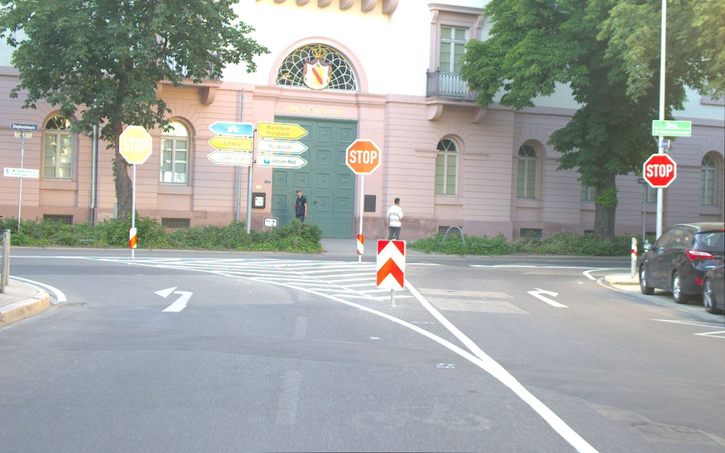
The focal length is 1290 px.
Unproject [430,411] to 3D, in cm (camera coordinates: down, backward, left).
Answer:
(146, -998, -54)

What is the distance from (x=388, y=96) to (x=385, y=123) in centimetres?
105

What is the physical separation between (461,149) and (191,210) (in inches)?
449

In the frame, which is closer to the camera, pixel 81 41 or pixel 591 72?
pixel 81 41

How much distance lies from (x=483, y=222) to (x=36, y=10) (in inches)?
800

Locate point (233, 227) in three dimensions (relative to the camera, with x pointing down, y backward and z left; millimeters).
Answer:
(189, -42567, 4151)

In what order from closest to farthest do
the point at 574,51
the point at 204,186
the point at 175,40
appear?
the point at 175,40, the point at 574,51, the point at 204,186

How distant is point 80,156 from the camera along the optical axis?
45483 mm

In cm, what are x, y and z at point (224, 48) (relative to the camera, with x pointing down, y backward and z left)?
(-527, -3951, 415)

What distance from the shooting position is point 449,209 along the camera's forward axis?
166 ft

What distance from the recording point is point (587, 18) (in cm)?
4232

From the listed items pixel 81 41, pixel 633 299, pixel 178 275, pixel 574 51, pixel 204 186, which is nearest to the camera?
pixel 633 299

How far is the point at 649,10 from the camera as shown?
3573cm

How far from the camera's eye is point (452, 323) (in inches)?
697

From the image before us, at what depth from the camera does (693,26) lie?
119 ft

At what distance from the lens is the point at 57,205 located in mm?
44674

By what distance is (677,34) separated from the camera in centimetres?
3475

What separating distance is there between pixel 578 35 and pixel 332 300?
85.2 ft

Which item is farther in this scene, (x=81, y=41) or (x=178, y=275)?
(x=81, y=41)

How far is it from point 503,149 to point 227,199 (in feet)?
37.8

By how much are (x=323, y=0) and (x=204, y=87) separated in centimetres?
579

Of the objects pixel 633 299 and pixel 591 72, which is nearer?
pixel 633 299

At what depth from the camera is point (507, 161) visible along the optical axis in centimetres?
5118
